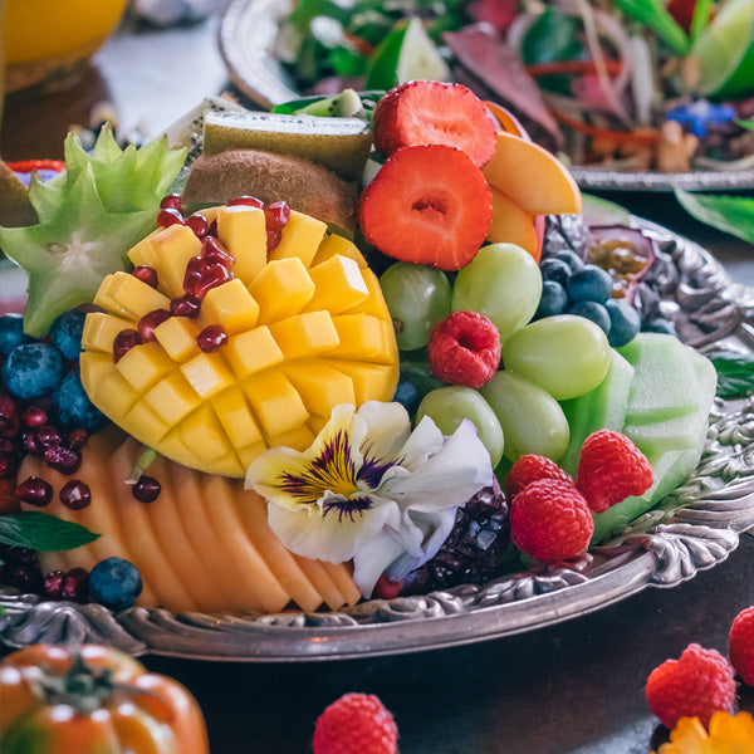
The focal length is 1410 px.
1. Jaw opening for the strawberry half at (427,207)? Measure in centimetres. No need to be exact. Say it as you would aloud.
Four centimetres.
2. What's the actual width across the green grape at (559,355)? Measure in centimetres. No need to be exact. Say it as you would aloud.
Two centimetres.
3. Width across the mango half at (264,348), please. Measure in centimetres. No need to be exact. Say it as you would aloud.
Eight centimetres.
